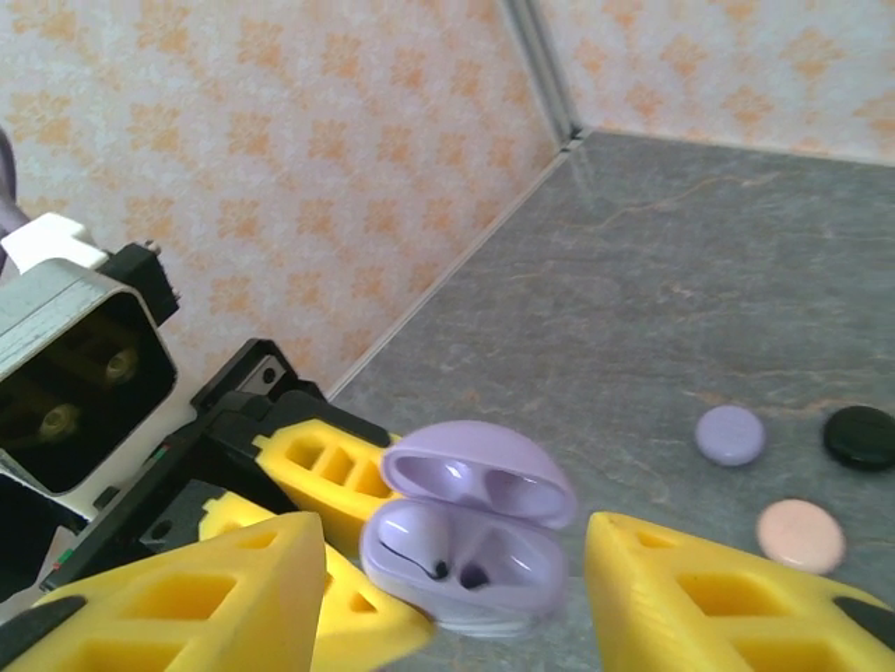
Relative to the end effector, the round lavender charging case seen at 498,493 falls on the right.
